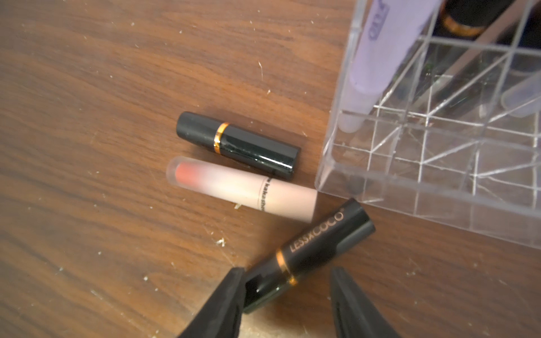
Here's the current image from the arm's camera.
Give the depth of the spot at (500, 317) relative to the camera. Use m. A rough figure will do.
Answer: 0.10 m
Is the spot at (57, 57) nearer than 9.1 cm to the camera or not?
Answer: no
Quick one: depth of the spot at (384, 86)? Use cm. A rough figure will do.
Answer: 9 cm
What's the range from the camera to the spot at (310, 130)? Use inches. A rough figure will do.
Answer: 5 in
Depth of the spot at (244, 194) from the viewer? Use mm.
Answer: 112 mm
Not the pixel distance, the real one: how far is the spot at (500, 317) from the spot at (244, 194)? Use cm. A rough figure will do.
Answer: 15 cm
